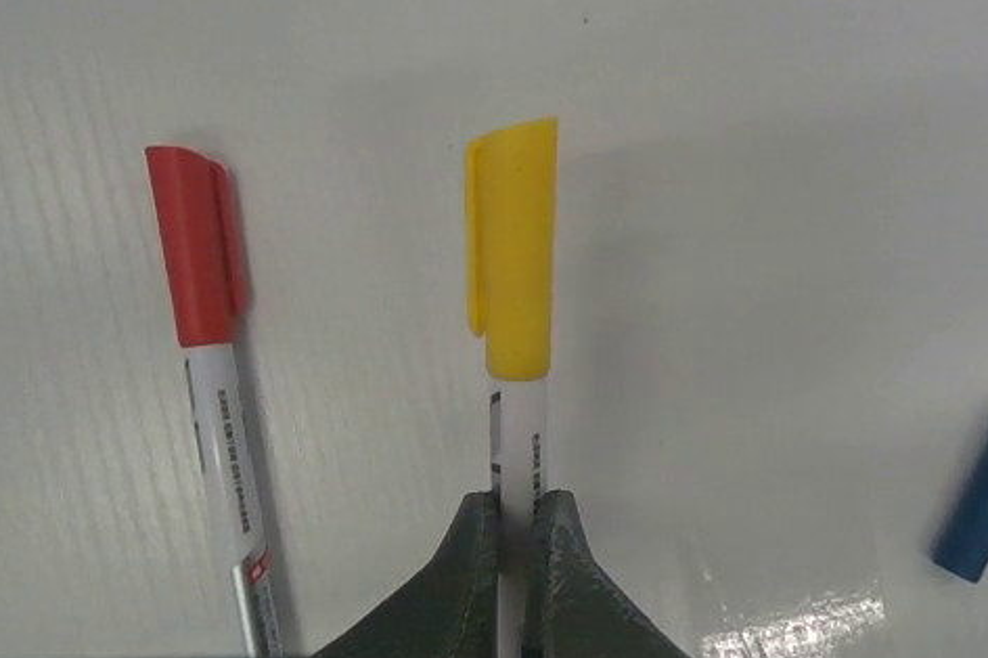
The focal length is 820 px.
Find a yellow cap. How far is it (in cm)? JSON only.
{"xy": [509, 164], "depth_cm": 12.7}
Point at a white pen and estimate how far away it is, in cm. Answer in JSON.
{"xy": [193, 195], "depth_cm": 16.8}
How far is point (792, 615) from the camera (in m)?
0.19
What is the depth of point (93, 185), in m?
0.17
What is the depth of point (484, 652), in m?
0.08
